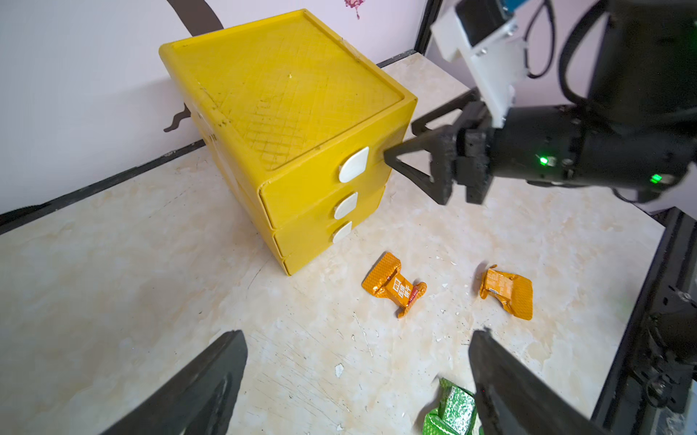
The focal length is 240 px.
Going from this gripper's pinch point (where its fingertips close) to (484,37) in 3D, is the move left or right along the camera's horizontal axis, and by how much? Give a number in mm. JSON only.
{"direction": "right", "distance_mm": 94}

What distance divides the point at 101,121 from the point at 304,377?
1.566ft

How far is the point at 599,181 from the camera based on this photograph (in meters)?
0.178

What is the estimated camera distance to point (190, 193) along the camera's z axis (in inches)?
16.47

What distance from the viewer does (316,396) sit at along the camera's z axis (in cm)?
30.3

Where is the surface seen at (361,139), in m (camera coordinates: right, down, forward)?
(0.010, -0.061, 0.233)

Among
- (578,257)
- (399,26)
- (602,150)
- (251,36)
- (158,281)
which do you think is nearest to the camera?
(602,150)

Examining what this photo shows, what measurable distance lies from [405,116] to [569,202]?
0.489m

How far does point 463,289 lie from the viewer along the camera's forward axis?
1.299 feet

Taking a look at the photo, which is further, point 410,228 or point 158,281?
point 410,228

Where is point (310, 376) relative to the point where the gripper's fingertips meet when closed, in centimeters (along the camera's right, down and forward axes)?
(-5.3, 15.2, 21.7)

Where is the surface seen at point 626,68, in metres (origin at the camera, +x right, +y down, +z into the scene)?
(0.159, -0.075, 0.140)

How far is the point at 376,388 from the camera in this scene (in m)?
0.315

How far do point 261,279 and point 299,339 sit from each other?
0.099 metres

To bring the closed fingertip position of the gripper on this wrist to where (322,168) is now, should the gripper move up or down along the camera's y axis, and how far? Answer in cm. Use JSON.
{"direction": "up", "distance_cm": 8.4}

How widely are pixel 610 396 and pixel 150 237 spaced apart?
0.706 m

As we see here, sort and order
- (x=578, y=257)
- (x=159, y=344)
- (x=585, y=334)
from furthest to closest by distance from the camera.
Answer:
(x=578, y=257)
(x=585, y=334)
(x=159, y=344)

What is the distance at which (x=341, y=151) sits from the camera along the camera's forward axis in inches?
8.76

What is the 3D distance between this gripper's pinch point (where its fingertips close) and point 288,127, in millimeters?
178

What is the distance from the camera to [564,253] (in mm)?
455

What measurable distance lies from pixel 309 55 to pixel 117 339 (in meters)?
0.402

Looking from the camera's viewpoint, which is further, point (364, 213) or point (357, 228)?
point (357, 228)

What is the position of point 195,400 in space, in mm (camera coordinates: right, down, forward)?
(-45, 52, 71)

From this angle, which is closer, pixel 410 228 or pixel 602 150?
pixel 602 150

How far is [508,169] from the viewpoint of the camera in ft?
0.680

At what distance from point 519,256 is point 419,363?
0.859ft

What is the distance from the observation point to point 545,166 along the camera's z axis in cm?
19.0
